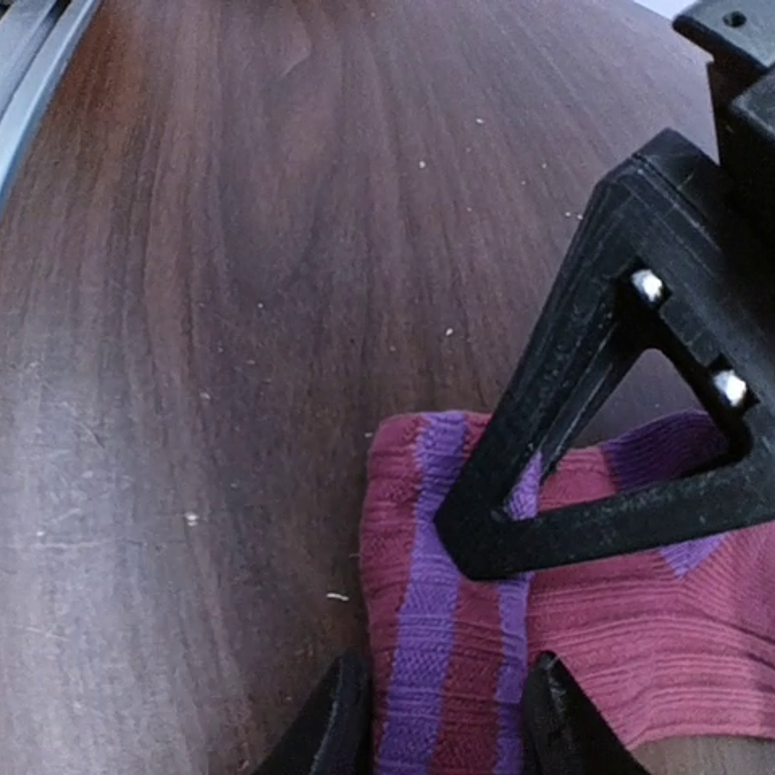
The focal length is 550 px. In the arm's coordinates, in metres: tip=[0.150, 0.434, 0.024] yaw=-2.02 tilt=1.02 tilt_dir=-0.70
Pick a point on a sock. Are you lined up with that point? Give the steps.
Sock: at (691, 648)
Going straight down, the gripper lands at: (446, 677)
Error right in the image: about 0.073 m
Error up in the image: about 0.002 m
Image right, in the arm's axes = (cos(yaw), sin(yaw)) = (cos(-2.02), sin(-2.02)) = (-0.434, -0.901)
Image up, in the arm's axes = (-sin(yaw), cos(yaw)) = (0.901, -0.434)
Move = error right * image right + error up * image up = 0.073 * (-0.434, -0.901) + 0.002 * (0.901, -0.434) = (-0.030, -0.067) m
Goal = tip + move = (0.150, 0.434) + (-0.030, -0.067) = (0.120, 0.367) m
Distance to move = sqrt((-0.030)^2 + (-0.067)^2) = 0.073 m
Lined up (within 0.02 m)? 0.073 >= 0.02, so no
